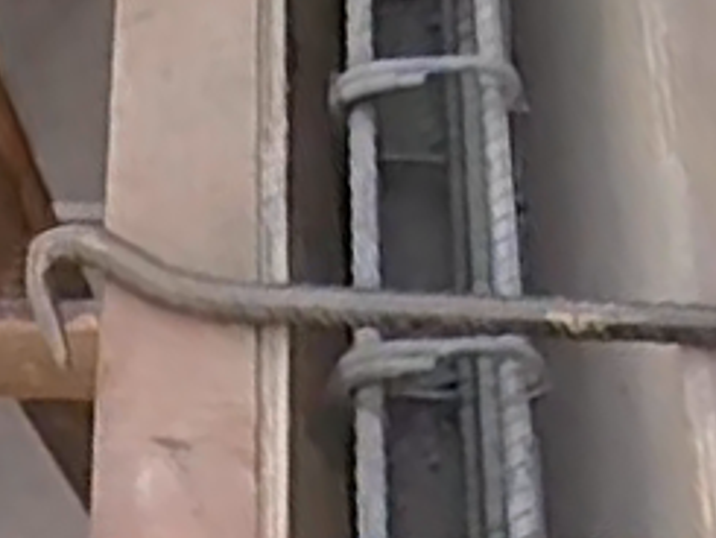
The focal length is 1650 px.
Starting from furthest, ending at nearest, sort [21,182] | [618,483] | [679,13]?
[21,182] > [618,483] > [679,13]

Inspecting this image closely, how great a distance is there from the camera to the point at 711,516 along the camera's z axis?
2.007ft

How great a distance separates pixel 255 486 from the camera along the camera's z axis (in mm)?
620

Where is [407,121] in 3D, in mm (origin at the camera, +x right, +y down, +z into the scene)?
(33, -97, 1078)

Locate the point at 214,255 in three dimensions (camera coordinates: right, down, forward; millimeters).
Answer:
(-57, -5, 653)

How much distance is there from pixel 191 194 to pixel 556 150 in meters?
0.311

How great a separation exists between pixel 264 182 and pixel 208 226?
29mm

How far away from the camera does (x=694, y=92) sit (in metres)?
0.675

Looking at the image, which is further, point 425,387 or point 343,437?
point 425,387

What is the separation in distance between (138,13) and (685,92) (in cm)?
23.3

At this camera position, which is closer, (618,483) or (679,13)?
(679,13)

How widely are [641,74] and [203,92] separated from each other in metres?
0.187

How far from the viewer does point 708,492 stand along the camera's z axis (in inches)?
24.28

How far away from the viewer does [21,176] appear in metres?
0.953

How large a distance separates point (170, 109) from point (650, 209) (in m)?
0.203

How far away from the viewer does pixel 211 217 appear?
66.1 cm

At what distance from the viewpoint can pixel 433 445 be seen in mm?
1020

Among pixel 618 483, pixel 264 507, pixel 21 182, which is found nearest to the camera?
pixel 264 507

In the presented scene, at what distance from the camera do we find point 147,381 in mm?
631

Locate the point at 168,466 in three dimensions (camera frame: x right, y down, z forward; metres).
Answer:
(-0.071, 0.073, 0.622)

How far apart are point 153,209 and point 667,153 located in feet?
0.690

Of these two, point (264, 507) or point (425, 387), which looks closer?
point (264, 507)

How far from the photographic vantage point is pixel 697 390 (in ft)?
2.070
